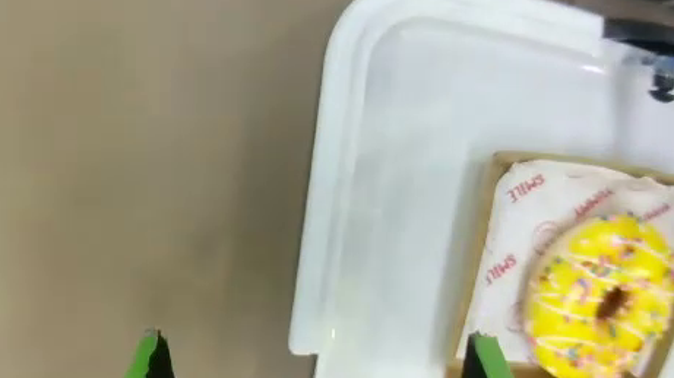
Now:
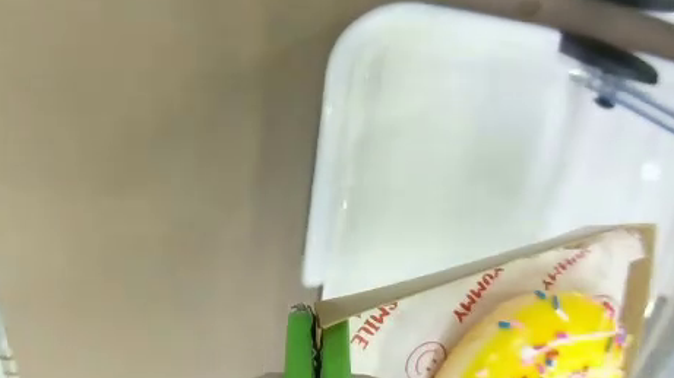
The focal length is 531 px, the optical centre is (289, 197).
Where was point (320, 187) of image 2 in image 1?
[318, 210]
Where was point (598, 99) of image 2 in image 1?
[654, 90]
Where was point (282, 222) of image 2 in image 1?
[268, 269]
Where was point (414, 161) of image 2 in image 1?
[437, 185]
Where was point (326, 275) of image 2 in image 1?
[324, 337]
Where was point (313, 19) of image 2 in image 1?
[311, 3]
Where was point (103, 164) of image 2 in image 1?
[47, 182]
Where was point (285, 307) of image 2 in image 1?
out of view
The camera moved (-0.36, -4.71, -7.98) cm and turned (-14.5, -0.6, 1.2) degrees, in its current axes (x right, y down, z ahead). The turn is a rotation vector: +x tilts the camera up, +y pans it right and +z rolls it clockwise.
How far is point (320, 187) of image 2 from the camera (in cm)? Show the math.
Match in image 1: (318, 210)
Lens distortion: small
With the camera's turn undone = (318, 210) rotated by (14.5, 0.6, -1.2) degrees = (323, 73)
Disparity in y = 73 - 187 = -114 px
Pixels from centre = 73 - 197 = -124 px
Depth = (focal length × move down - pixels from centre × move ahead) / disparity = (531 × (-4.71) - (-124) × (-7.98)) / (-114) = (-2501.01 - 989.52) / (-114) = -3490.53 / (-114) = 30.6 cm
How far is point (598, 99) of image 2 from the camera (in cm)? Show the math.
Match in image 1: (654, 90)
Lens distortion: too large to triangulate
Depth ≈ 26.0 cm
